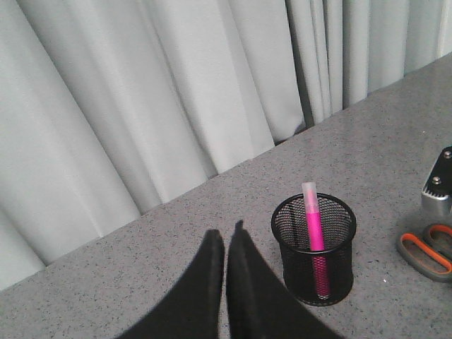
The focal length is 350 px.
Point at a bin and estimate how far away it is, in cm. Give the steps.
Location: (339, 272)
Edges: (303, 183), (333, 303)
Size in the image = √((333 - 303)² + (303 - 183)²) = 124 px
Actual size ≈ 13.7 cm
Depth = focal length × actual size / size in the image = 350 × 13.7 / 124 = 38.7 cm
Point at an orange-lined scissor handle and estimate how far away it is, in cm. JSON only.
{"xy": [413, 248], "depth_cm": 42.9}
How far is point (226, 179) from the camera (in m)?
0.621
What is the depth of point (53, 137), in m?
0.443
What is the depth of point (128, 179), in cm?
57.1
